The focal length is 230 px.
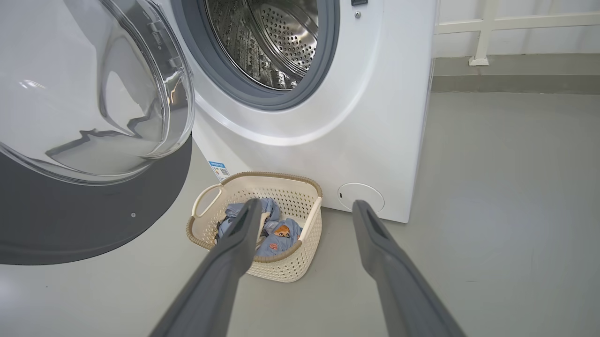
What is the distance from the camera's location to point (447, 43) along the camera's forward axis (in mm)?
1009

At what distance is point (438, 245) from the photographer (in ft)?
1.60

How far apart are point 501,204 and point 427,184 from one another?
16.4 centimetres

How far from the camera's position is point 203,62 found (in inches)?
19.20

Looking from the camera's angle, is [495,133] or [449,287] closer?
[449,287]

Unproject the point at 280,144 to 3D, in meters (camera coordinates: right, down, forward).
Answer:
(-0.041, -0.050, 0.535)

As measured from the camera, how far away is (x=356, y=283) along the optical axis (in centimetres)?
46.9

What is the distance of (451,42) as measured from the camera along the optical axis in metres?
1.00

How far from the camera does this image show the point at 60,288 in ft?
2.08

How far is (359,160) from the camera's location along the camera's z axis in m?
0.46

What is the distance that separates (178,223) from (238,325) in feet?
1.32

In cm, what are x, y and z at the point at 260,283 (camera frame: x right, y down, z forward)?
(-8.3, 26.1, 51.5)

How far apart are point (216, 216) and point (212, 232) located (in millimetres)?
41

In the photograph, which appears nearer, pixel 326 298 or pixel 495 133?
pixel 326 298

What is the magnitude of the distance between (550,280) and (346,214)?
1.323ft

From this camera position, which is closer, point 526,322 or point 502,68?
point 526,322

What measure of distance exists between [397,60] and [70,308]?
93.5 centimetres

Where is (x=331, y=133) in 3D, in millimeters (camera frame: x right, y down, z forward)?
(64, -63, 447)

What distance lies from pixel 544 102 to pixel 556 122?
0.15 m

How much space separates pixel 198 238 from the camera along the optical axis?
0.52 meters

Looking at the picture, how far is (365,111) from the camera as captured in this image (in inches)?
15.17

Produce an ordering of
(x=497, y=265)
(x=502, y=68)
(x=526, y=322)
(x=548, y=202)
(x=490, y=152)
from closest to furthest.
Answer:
(x=526, y=322) → (x=497, y=265) → (x=548, y=202) → (x=490, y=152) → (x=502, y=68)

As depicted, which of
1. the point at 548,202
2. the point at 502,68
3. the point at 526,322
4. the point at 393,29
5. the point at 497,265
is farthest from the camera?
the point at 502,68
